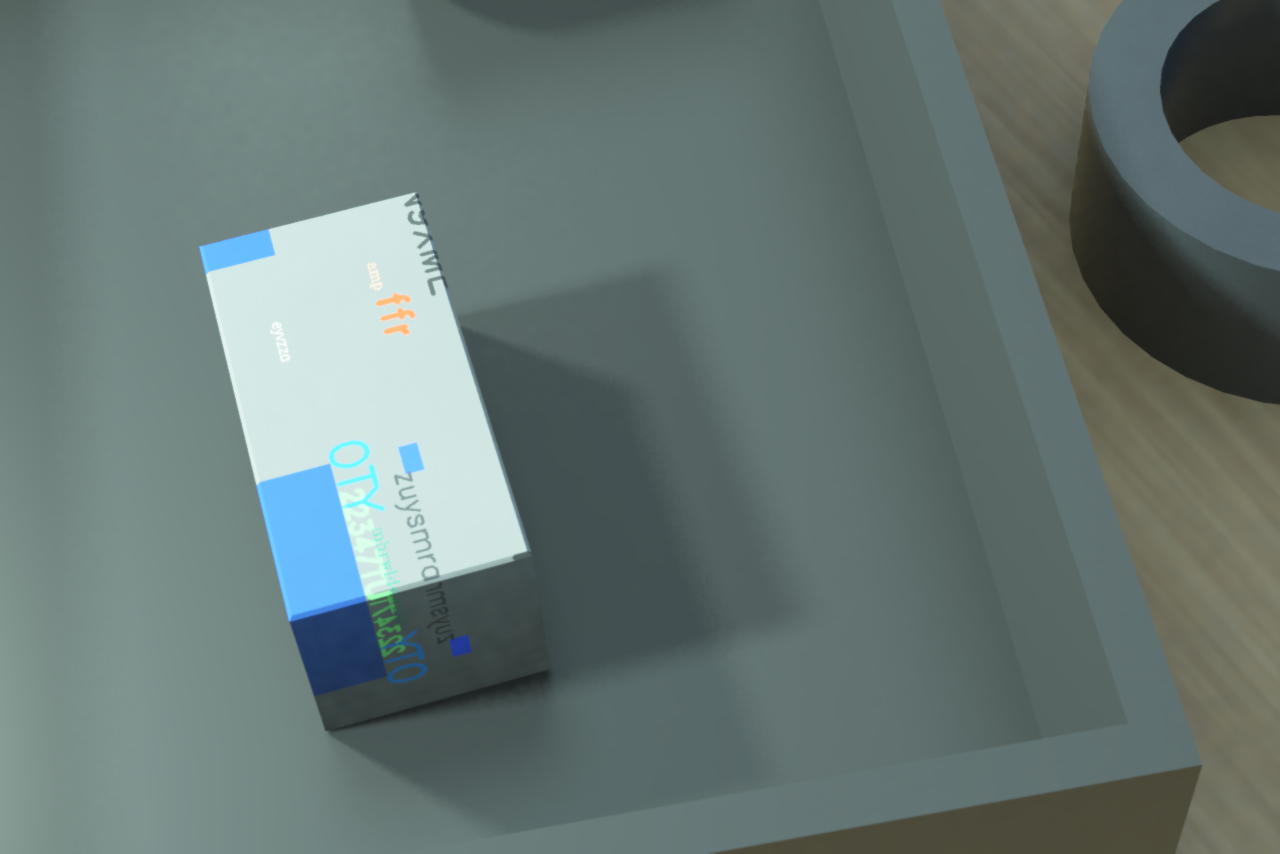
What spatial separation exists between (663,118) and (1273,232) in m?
0.166

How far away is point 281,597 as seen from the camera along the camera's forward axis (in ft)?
1.801

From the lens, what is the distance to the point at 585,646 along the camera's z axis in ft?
1.764

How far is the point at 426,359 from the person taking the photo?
20.66 inches

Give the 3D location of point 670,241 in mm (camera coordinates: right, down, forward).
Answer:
(8, -46, 603)

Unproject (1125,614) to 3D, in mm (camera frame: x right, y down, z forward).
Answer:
(91, 35, 453)

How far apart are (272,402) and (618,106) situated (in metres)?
0.154

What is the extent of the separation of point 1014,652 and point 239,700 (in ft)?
0.562

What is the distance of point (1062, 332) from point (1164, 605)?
0.258 ft

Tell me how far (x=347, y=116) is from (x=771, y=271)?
123mm

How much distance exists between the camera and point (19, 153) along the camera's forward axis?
631 millimetres

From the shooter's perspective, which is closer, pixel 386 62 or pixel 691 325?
pixel 691 325

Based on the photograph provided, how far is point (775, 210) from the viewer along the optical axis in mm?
607

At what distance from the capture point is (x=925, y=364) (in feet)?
1.895

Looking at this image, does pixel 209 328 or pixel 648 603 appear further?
pixel 209 328

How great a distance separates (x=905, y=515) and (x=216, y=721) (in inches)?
6.36

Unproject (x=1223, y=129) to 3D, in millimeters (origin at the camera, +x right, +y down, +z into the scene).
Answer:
(150, -76, 620)

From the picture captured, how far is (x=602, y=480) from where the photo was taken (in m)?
0.563

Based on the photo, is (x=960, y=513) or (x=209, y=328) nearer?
(x=960, y=513)

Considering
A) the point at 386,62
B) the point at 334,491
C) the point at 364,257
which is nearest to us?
the point at 334,491

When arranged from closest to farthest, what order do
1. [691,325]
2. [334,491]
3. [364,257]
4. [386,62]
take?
1. [334,491]
2. [364,257]
3. [691,325]
4. [386,62]

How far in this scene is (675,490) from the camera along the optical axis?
560mm

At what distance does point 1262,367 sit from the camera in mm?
560
